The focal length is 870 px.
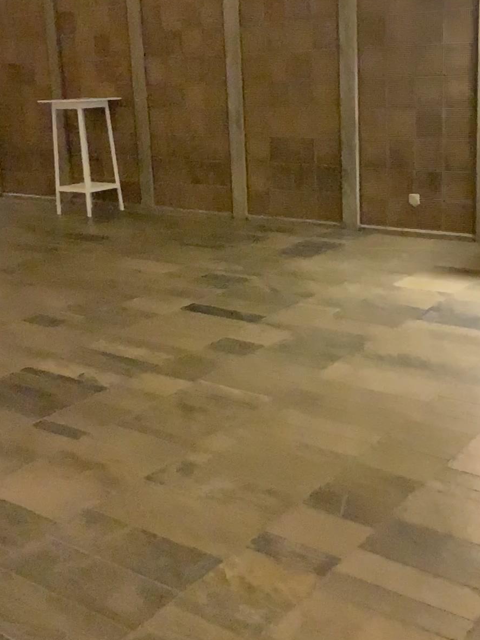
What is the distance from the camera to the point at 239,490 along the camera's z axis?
316cm

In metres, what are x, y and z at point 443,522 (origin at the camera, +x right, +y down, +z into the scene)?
(0.67, 0.66, 2.89)

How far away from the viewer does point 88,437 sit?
12.0 feet

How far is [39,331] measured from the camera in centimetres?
493

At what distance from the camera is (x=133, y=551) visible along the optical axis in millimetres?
2822

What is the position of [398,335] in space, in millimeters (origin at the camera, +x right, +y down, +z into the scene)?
(860, 84, 4705)

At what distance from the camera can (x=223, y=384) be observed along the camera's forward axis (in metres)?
4.15

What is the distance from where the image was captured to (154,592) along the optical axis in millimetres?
2617

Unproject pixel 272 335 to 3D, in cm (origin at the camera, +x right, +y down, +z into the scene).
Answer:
(18, 8, 480)

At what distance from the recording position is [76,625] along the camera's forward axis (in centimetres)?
249

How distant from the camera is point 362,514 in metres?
2.96

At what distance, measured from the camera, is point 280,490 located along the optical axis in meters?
3.14
